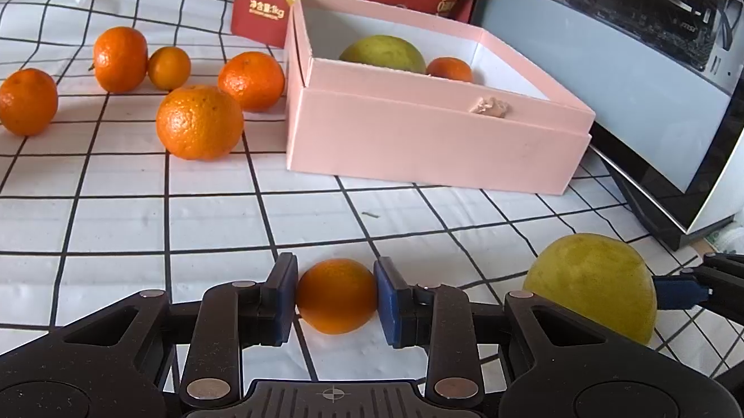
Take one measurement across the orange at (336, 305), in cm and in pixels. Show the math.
Real size ≈ 2.6 cm
Edges: (336, 258), (336, 334)
Size in pixels = 334 − 258 = 76 px
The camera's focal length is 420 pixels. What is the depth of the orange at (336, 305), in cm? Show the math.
Depth = focal length × real size ÷ size in pixels = 420 × 2.6 ÷ 76 = 14.4 cm
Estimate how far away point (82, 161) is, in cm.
20.5
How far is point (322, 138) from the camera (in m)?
0.227
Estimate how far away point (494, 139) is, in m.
0.240
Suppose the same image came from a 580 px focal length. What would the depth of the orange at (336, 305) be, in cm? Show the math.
Depth = focal length × real size ÷ size in pixels = 580 × 2.6 ÷ 76 = 19.8 cm
